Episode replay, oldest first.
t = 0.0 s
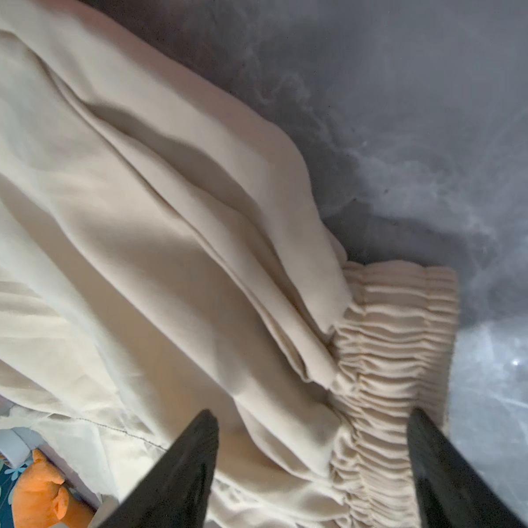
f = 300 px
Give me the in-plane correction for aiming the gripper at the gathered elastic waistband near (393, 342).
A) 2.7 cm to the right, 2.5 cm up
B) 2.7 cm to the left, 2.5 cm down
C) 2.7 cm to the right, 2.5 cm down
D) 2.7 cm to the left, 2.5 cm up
A) 2.7 cm to the right, 2.5 cm up
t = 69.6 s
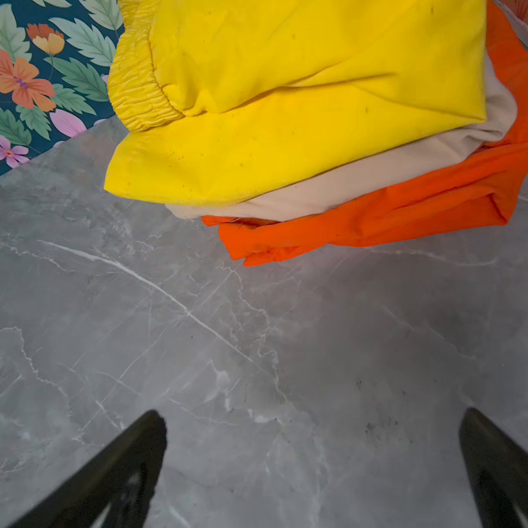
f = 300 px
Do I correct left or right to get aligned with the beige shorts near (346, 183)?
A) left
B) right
B) right
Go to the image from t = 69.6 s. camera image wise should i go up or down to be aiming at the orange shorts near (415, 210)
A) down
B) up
B) up
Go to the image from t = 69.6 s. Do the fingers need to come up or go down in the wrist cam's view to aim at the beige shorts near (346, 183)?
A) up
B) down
A) up
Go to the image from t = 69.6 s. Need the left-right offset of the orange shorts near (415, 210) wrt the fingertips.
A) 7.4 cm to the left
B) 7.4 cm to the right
B) 7.4 cm to the right
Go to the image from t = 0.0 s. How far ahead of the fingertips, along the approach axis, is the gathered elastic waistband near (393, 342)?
0.8 cm.
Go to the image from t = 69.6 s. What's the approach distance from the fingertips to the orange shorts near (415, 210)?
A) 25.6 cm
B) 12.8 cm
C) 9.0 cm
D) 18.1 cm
B) 12.8 cm
